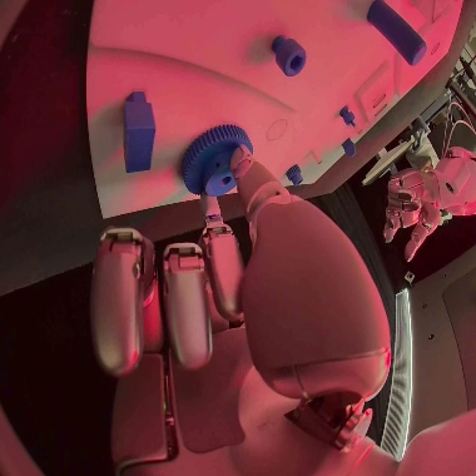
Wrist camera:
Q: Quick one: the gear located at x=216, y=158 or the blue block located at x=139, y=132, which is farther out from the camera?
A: gear
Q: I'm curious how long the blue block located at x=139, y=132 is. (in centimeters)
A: 3.1
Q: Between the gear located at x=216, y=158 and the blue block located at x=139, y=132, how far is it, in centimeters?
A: 6.3
